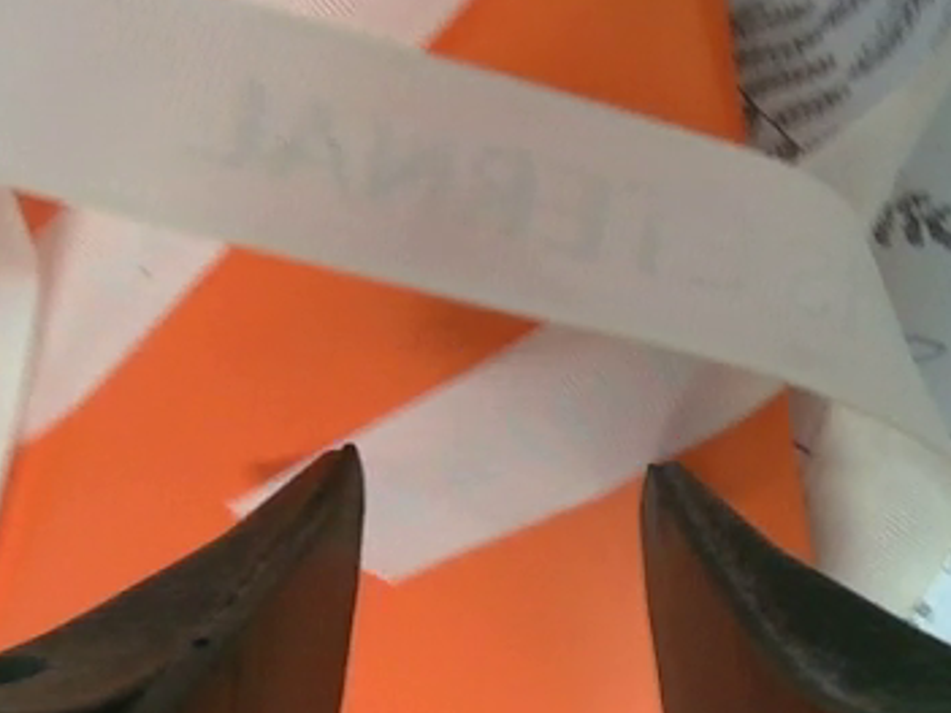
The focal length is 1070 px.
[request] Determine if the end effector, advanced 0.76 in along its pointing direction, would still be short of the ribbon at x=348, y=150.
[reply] no
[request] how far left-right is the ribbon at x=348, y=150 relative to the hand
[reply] 0.6 in to the left
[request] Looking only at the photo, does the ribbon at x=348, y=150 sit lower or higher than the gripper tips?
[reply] higher
